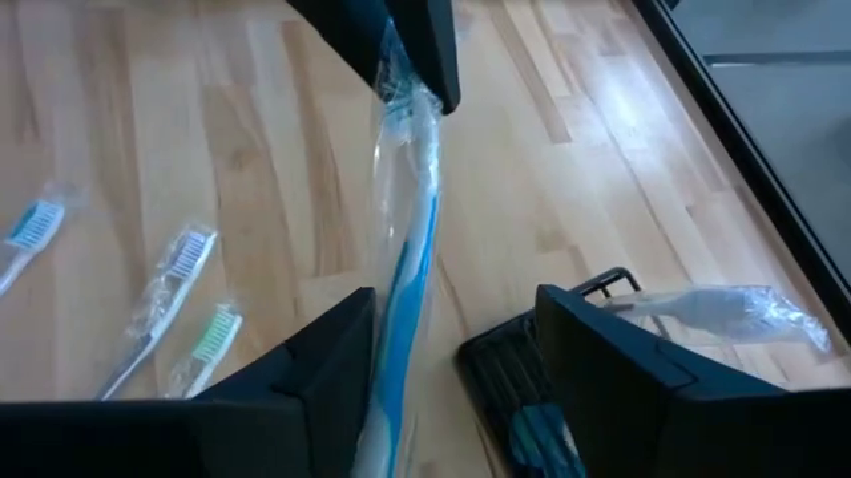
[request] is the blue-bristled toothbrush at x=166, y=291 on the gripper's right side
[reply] No
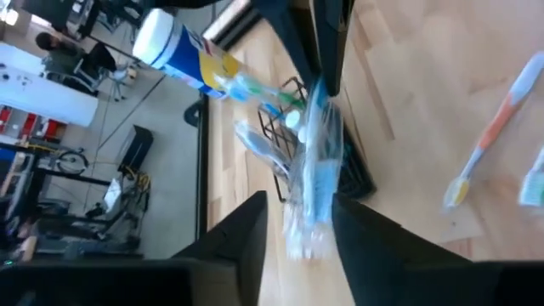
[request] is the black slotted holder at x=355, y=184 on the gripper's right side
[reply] Yes
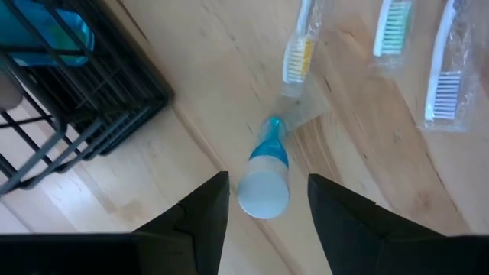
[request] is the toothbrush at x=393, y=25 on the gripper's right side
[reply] Yes
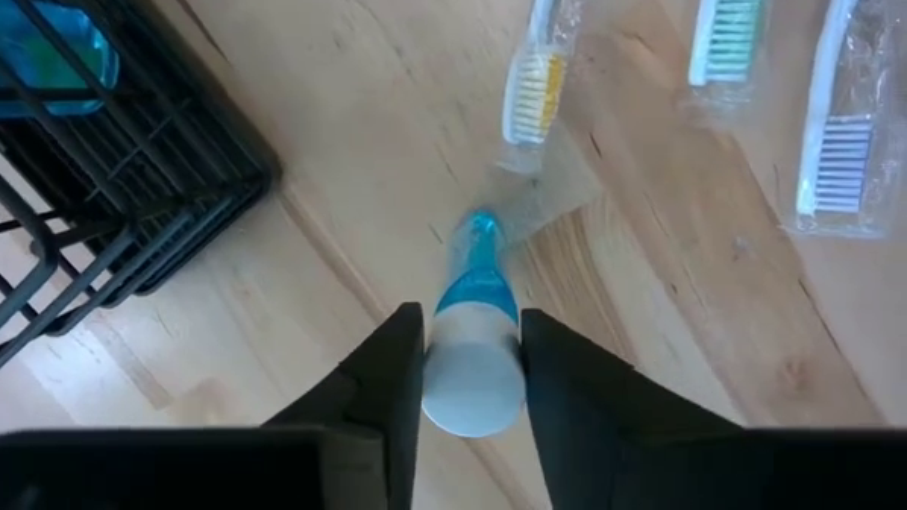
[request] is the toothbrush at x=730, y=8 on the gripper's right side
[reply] Yes
